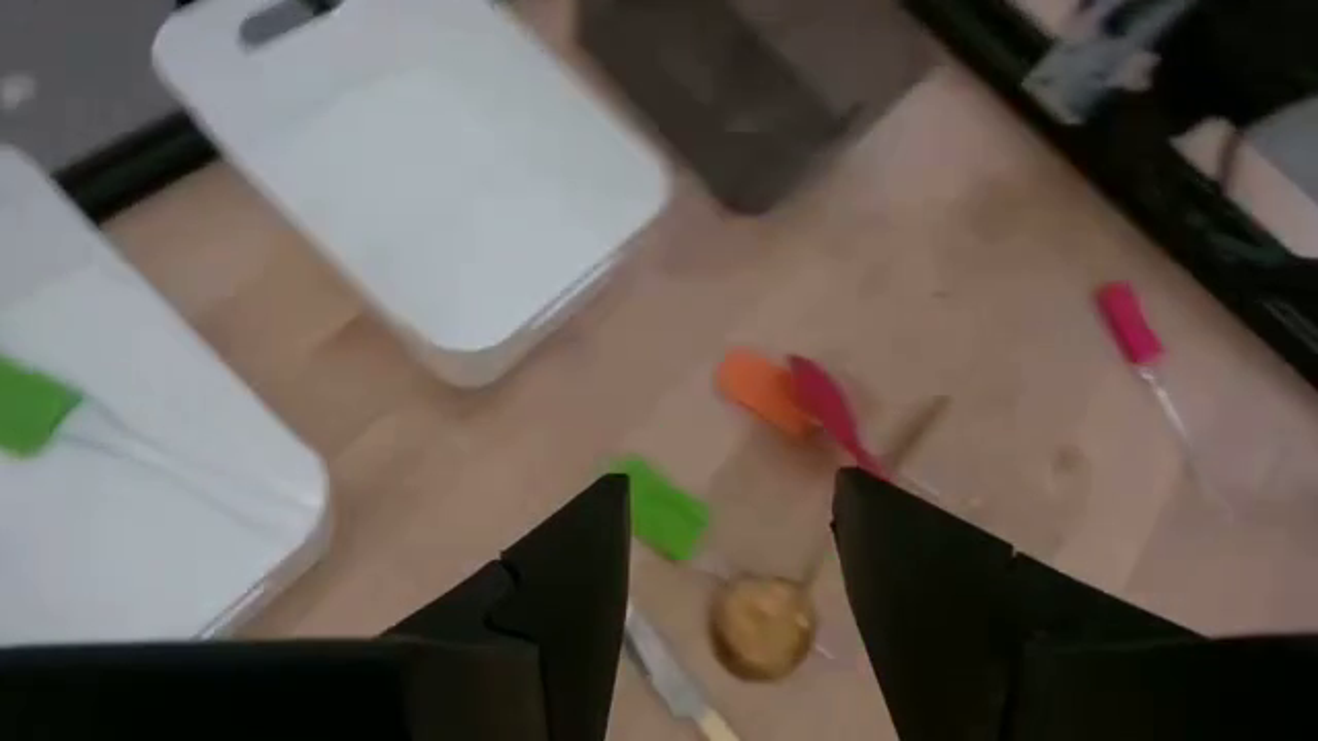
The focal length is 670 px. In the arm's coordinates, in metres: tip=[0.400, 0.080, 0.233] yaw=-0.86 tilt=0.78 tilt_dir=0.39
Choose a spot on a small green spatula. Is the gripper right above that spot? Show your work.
Small green spatula: at (31, 404)
Going straight down, the gripper lands at: (541, 593)
Offset right in the picture: about -0.221 m
Offset up in the picture: about 0.073 m
Picture right, in the arm's axes = (cos(yaw), sin(yaw)) = (cos(-0.86), sin(-0.86)) = (0.652, -0.758)
Picture up, in the arm's axes = (-sin(yaw), cos(yaw)) = (0.758, 0.652)
Move = offset right * picture right + offset up * picture up = -0.221 * (0.652, -0.758) + 0.073 * (0.758, 0.652) = (-0.089, 0.215) m
Goal = tip + move = (0.400, 0.080) + (-0.089, 0.215) = (0.311, 0.295) m
Distance to move = sqrt((-0.089)^2 + 0.215^2) = 0.233 m
Lined up (within 0.02 m)? 0.233 >= 0.02, so no
